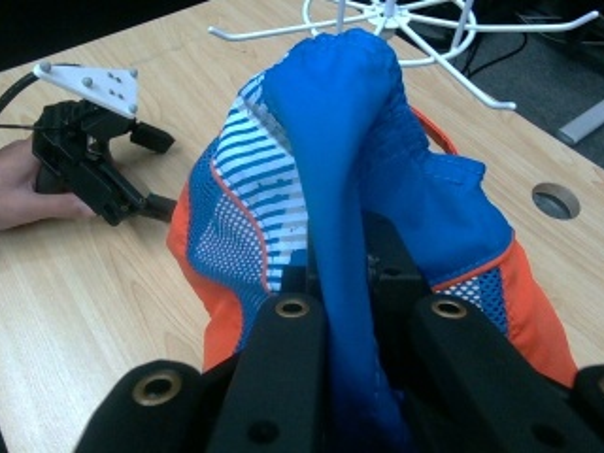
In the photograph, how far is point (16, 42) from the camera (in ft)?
4.232

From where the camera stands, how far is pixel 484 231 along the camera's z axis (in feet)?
0.377

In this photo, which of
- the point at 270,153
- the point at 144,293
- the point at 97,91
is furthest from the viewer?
the point at 144,293

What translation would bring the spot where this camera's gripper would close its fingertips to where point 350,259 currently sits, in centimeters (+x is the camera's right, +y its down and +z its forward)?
(0.0, 0.0, -3.1)

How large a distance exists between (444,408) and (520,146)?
486mm

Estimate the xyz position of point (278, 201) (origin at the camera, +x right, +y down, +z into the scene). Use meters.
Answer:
(-0.006, -0.007, 0.108)

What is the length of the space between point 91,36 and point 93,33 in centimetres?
1.6

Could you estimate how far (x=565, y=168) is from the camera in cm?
45.2

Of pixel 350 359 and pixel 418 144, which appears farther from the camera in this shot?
pixel 418 144

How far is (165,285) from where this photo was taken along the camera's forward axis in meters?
0.361

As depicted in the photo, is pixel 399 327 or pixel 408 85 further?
pixel 408 85

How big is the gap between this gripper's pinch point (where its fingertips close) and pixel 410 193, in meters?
0.027

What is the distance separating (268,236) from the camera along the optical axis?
10.9 centimetres

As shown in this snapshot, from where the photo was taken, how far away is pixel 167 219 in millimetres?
381

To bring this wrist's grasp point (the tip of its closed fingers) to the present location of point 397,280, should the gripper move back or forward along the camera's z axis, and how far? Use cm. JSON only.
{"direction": "back", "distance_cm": 3.5}

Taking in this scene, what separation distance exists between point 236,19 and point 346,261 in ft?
2.048

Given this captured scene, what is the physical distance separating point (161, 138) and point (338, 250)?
39.7 centimetres

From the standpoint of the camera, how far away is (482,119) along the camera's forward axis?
495 millimetres

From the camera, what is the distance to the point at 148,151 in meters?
0.454

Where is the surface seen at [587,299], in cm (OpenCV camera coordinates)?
(25.9, 6.6, 36.7)

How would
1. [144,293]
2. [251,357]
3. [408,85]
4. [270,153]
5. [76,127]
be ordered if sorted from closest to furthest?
[251,357] → [270,153] → [76,127] → [144,293] → [408,85]

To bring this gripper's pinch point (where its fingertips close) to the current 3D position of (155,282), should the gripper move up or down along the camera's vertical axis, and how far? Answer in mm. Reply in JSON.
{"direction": "down", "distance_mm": 43}

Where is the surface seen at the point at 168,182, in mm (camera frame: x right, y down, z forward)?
(-139, -47, 432)

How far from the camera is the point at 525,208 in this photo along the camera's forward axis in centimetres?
42.2

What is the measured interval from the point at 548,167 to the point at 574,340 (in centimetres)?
20.1

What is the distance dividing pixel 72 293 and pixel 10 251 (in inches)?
3.12

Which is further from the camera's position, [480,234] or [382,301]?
[480,234]
